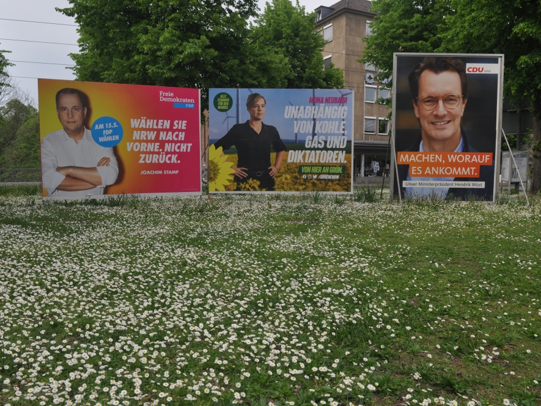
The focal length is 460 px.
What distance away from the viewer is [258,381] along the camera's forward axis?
381 cm

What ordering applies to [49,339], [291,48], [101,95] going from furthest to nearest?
[291,48], [101,95], [49,339]

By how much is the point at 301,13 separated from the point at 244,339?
37644 millimetres

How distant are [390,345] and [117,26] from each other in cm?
2680

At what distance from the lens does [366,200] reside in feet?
57.0

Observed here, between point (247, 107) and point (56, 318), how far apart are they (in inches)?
522

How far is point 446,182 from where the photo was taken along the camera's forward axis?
16.4 m

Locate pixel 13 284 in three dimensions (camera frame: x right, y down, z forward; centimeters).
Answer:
(-339, 108, 609)

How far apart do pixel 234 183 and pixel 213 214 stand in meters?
3.58

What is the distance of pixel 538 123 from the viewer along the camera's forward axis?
807 inches

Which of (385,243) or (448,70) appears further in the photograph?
(448,70)

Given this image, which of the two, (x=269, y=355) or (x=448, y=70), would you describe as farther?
(x=448, y=70)

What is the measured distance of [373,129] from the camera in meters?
56.5

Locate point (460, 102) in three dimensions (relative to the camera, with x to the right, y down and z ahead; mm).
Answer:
(6645, -3526, 16283)

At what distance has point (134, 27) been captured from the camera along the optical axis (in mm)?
25665

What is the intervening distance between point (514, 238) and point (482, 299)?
180 inches

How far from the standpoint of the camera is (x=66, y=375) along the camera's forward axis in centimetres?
378

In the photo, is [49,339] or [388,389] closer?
[388,389]

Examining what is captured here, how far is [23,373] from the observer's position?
375 cm

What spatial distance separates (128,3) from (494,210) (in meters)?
22.1

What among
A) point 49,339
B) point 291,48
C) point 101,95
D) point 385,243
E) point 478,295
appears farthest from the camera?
point 291,48

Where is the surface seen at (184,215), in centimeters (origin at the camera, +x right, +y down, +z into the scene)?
(-255, 37, 1376)

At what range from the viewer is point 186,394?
11.8ft
